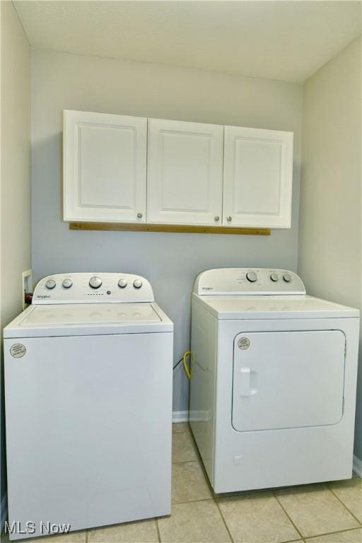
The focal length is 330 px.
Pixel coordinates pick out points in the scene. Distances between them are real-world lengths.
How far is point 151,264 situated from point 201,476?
4.18ft

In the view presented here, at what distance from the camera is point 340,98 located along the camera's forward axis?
1957 millimetres

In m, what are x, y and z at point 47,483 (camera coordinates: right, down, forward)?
(-0.55, 0.87, 1.34)

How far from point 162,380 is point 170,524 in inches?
25.8

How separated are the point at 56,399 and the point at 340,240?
1.75 metres

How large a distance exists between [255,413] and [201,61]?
2.10 m

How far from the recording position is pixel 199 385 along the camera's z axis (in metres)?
1.93

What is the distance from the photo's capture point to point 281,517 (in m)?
1.50

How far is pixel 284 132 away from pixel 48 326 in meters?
1.72

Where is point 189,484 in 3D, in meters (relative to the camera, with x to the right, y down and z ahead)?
(0.04, 1.12, 1.71)

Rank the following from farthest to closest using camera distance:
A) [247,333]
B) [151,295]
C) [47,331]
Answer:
[151,295] → [247,333] → [47,331]

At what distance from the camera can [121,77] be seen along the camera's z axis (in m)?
2.09

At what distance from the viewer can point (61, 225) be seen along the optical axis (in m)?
2.07

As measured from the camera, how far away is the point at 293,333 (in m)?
1.59

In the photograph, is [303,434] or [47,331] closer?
[47,331]

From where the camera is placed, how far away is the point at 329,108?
2.06 metres

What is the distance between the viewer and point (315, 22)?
5.58ft

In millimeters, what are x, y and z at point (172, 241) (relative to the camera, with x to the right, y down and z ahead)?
(-55, -204, 2215)

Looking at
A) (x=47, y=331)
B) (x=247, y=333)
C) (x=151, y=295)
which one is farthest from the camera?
(x=151, y=295)

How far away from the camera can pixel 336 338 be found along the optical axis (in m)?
1.63

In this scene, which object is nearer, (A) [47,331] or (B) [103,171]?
(A) [47,331]

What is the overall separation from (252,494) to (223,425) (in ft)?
1.45

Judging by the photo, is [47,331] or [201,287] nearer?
[47,331]
